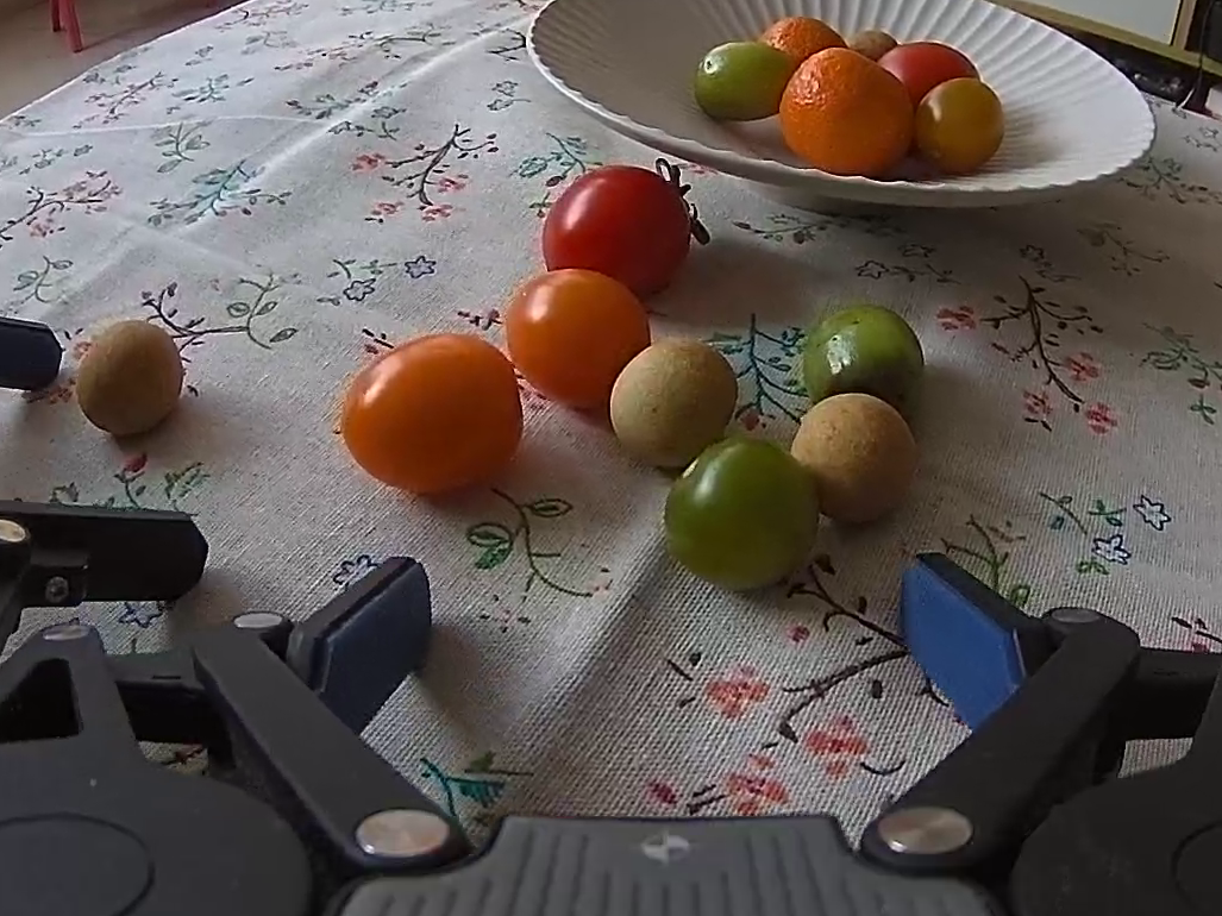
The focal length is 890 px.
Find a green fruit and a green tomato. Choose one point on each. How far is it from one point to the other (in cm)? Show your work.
Green fruit: at (744, 513), depth ≈ 14.8 cm
Green tomato: at (857, 346), depth ≈ 17.8 cm
Gap across the image ≈ 3.9 cm
Depth gap = 17.8 - 14.8 = 3.0 cm
Straight-line distance = √(gap across the image² + depth gap²) = √(3.9² + 3.0²) = 4.9 cm
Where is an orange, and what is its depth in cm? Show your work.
Location: (844, 110)
Opposite edges: (787, 86), (910, 147)
Apparent size = √((910 - 787)² + (147 - 86)²) = 137 px
Actual size ≈ 4.1 cm
Distance = focal length · actual size / apparent size = 890 · 4.1 / 137 = 26.6 cm
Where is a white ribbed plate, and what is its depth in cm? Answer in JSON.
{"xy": [625, 39], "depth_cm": 29.8}
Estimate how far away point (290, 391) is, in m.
0.198
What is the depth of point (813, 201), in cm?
26.0
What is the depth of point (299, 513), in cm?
17.0
